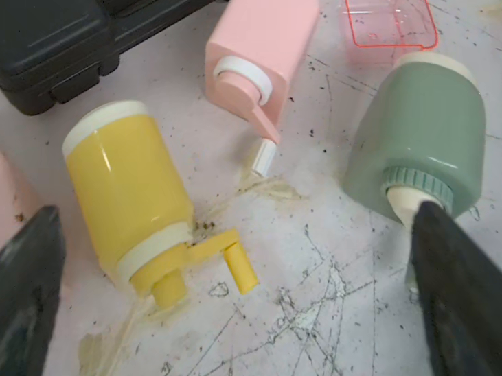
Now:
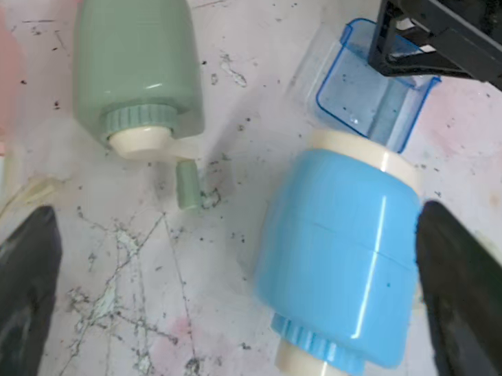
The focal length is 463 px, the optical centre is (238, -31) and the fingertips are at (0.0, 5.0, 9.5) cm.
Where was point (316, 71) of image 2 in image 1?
out of view
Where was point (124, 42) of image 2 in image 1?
[435, 118]
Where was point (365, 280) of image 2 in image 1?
out of view
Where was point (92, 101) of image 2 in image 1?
[391, 150]
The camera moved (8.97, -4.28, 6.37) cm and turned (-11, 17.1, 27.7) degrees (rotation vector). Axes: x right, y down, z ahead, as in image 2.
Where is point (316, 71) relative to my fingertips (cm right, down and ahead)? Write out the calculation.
Match in image 1: out of view, so can't triangulate
Depth ≈ 28.1 cm
Right of the camera ≈ 4.7 cm
Down from the camera ≈ 5.8 cm
Offset = (right, down, depth) - fingertips = (4.7, 5.8, 28.1) - (0.0, 5.0, 9.5) = (4.7, 0.8, 18.6) cm
If I closed now, would that point be between the fingertips? no
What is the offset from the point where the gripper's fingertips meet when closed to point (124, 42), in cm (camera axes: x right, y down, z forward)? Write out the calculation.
Match in image 1: (435, 118)
Lens distortion: small
Without the rotation = (435, 118) rotated by (11, -17.1, -27.7) degrees = (308, -46)
Shift in x = 308 - 124 = 184 px
Pixels from centre = 308 - 238 = 70 px
Depth = (focal length × move right - pixels from centre × move ahead) / shift = (463 × 8.97 - 70 × 6.37) / 184 = (4153.11 - 445.9) / 184 = 3707.21 / 184 = 20.1 cm
Right of the camera ≈ -4.9 cm
Down from the camera ≈ 3.0 cm
Offset = (right, down, depth) - fingertips = (-4.9, 3.0, 20.1) - (0.0, 5.0, 9.5) = (-4.9, -2.0, 10.6) cm
If I closed now, would that point be between the fingertips? no
